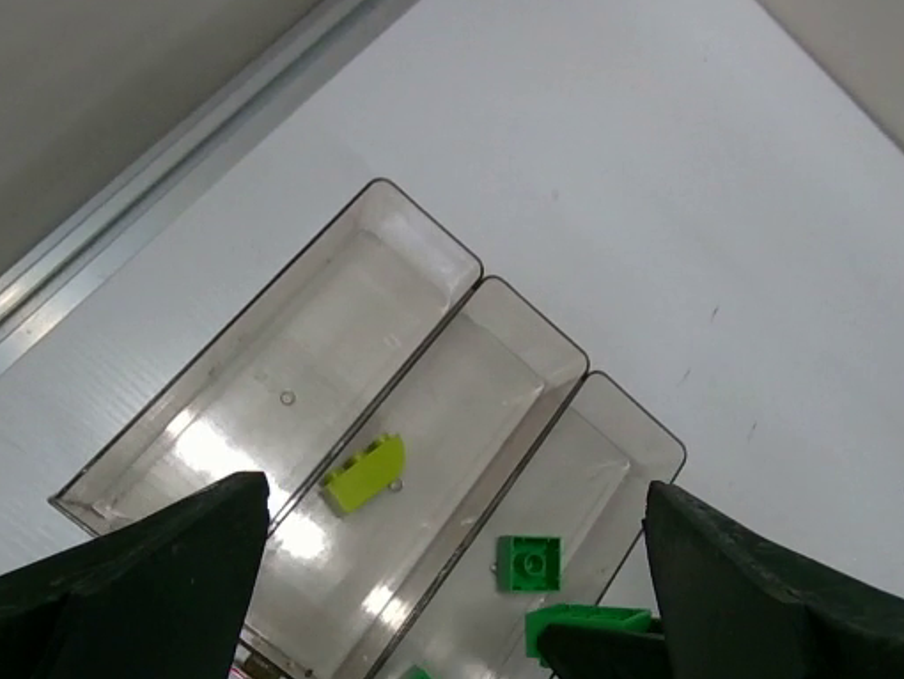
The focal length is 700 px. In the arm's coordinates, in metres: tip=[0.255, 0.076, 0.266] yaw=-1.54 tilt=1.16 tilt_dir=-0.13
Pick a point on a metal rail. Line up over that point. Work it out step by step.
Metal rail: at (144, 215)
Spot straight below the gripper: (309, 551)
Error right in the picture ≈ -0.105 m
Error up in the picture ≈ 0.183 m
Picture right, in the arm's axes = (cos(yaw), sin(yaw)) = (cos(-1.54), sin(-1.54)) = (0.031, -1.000)
Picture up, in the arm's axes = (-sin(yaw), cos(yaw)) = (1.000, 0.031)
Move = error right × picture right + error up × picture up = -0.105 × (0.031, -1.000) + 0.183 × (1.000, 0.031) = (0.180, 0.111) m
New position = tip + move = (0.255, 0.076) + (0.180, 0.111) = (0.435, 0.187) m
Distance to move = √(0.180² + 0.111²) = 0.211 m
Lined up before moving (within 0.02 m)? 0.211 ≥ 0.02, so no
